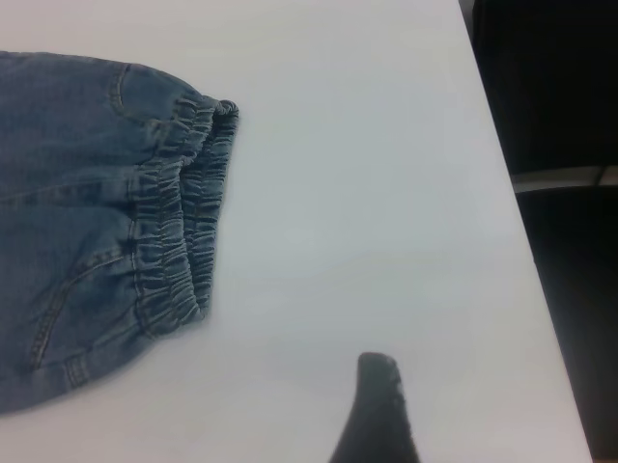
Checking: how far is the waistband at <179, 231> from my camera right now?
Options: 0.462 metres | 0.094 metres | 0.272 metres | 0.160 metres
=> 0.462 metres
Report the point-to-point distance between the spot at pixel <265, 338> and the waistband at <179, 231>.
Options: 0.111 metres | 0.189 metres
=> 0.111 metres
From where this photo was taken, how far away is the spot at pixel <265, 338>?
Options: 0.213 metres | 0.425 metres
=> 0.425 metres
From where the camera stands, is the spot at pixel <246, 448> or the spot at pixel <71, 173> closer?
Options: the spot at pixel <246, 448> | the spot at pixel <71, 173>
=> the spot at pixel <246, 448>
is the spot at pixel <188, 229> behind the spot at pixel <70, 70> depth-wise
Options: No | Yes
=> No
Depth to the spot at pixel <196, 318>, please.
Options: 0.431 metres | 0.206 metres
=> 0.431 metres
